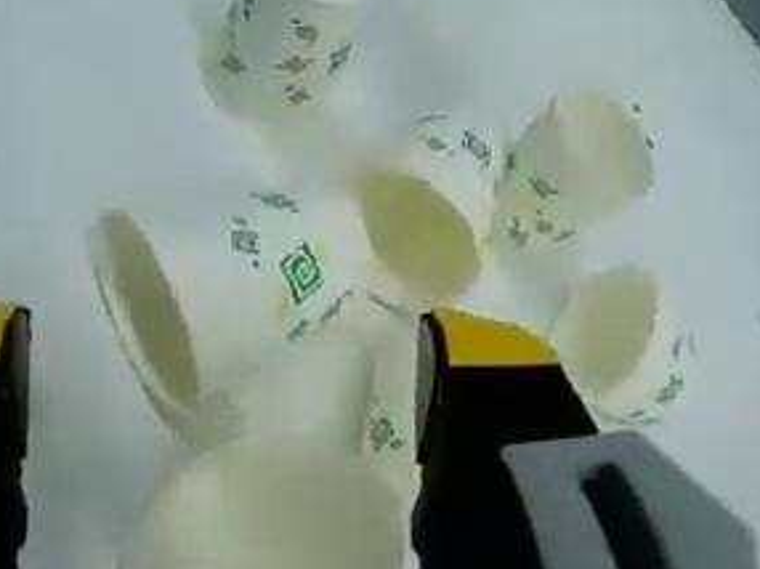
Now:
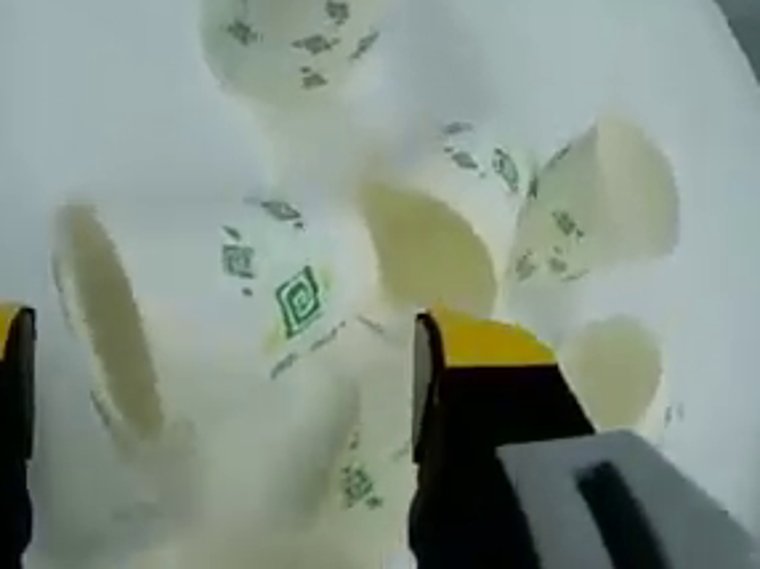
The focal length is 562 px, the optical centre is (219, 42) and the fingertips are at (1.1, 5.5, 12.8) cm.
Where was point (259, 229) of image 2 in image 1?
[260, 216]
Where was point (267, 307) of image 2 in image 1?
[274, 277]
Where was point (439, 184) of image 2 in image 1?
[421, 167]
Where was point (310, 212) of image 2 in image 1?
[304, 200]
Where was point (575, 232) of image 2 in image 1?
[550, 192]
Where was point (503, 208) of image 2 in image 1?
[477, 180]
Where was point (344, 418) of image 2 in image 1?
[362, 373]
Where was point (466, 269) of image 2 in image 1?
[450, 238]
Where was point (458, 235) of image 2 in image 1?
[440, 209]
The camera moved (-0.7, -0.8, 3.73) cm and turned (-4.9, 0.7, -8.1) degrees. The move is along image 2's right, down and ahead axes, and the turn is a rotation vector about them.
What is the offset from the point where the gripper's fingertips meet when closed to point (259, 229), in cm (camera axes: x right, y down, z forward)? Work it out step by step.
Match in image 1: (260, 216)
Lens distortion: small
With the camera's turn undone = (260, 216) rotated by (4.9, -0.7, 8.1) degrees = (231, 168)
Disparity in y = 168 - 229 = -61 px
Pixels from centre = 168 - 42 = 126 px
Depth = (focal length × move down - pixels from centre × move ahead) / disparity = (562 × (-0.8) - 126 × 3.73) / (-61) = (-449.6 - 469.98) / (-61) = -919.58 / (-61) = 15.1 cm
Right of the camera ≈ 1.1 cm
Down from the camera ≈ 5.2 cm
Offset = (right, down, depth) - fingertips = (1.1, 5.2, 15.1) - (1.1, 5.5, 12.8) = (0.0, -0.3, 2.3) cm
Would closing now pinch that exact spot? no
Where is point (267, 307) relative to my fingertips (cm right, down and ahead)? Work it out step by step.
Match in image 1: (274, 277)
Lens distortion: large, but it mostly cancels out here
With the camera's turn undone = (274, 277) rotated by (4.9, -0.7, 8.1) degrees = (236, 227)
Disparity in y = 227 - 307 = -80 px
Pixels from centre = 227 - 42 = 185 px
Depth = (focal length × move down - pixels from centre × move ahead) / disparity = (562 × (-0.8) - 185 × 3.73) / (-80) = (-449.6 - 690.05) / (-80) = -1139.65 / (-80) = 14.2 cm
Right of the camera ≈ 1.3 cm
Down from the camera ≈ 7.3 cm
Offset = (right, down, depth) - fingertips = (1.3, 7.3, 14.2) - (1.1, 5.5, 12.8) = (0.2, 1.8, 1.4) cm
Would closing now pinch that exact spot? maybe
